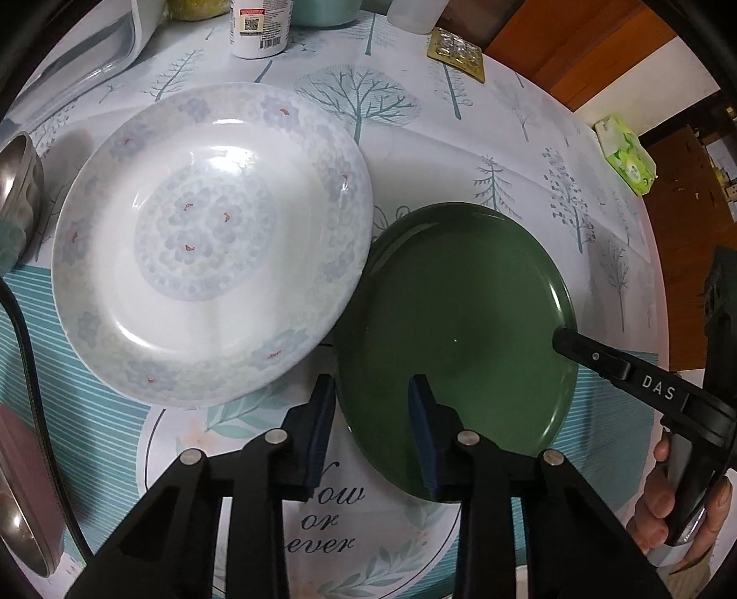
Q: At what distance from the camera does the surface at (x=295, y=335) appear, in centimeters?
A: Approximately 12.0 cm.
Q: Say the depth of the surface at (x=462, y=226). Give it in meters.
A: The depth is 0.159 m.
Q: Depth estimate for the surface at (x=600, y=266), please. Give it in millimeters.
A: Its depth is about 231 mm.
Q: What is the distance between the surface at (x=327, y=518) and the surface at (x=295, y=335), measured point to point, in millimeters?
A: The distance is about 106 mm.
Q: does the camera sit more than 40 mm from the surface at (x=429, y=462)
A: Yes
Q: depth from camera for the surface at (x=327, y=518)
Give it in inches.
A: Around 4.9 in.
